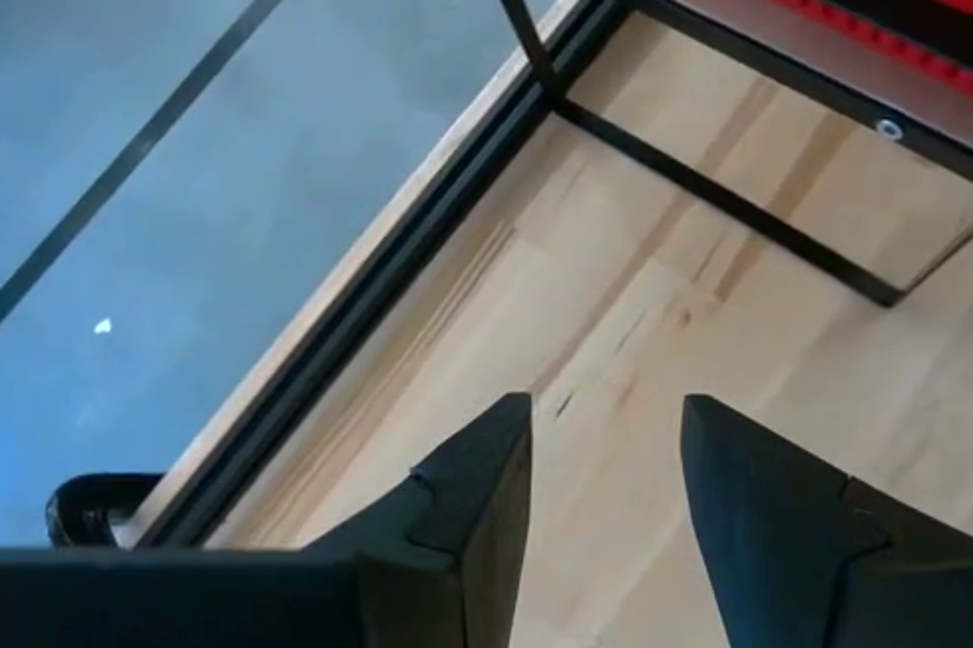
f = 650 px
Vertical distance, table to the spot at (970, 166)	14.1 centimetres
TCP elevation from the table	19.9 centimetres
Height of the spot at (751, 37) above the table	14.6 centimetres
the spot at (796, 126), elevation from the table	0.0 centimetres
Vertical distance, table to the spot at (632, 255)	0.0 centimetres
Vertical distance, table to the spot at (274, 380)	1.9 centimetres
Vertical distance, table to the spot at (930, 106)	14.7 centimetres
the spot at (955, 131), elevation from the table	14.6 centimetres
